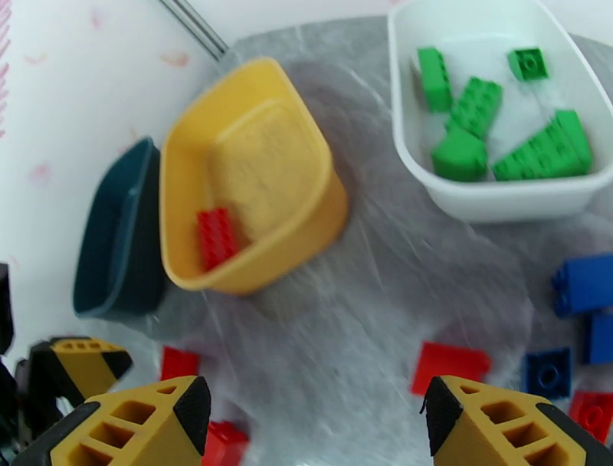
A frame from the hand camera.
Tell me how far the end effector's fingertips are from the yellow dish near [247, 151]. (in inches) Digits only. -> 12.1
Is the gripper currently to the right of the dark teal dish near [107, 270], so that it must move left? -> yes
Please estimate the fingertips' distance from the red block near [439, 359]. (in inches) Digits only. -> 3.9
Is the dark teal dish near [107, 270] beyond where the jaws end up after a 8 inches advance along their pointing direction? -> yes
